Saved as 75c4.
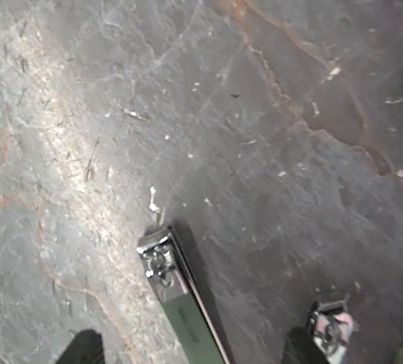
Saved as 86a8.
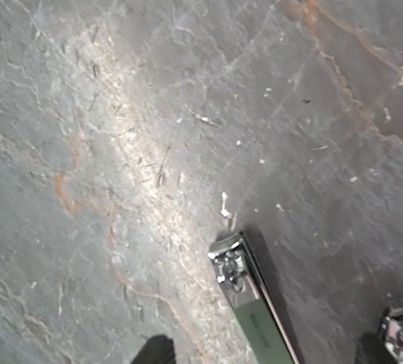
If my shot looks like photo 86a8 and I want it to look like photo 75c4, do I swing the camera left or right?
right

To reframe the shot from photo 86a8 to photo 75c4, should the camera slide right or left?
right

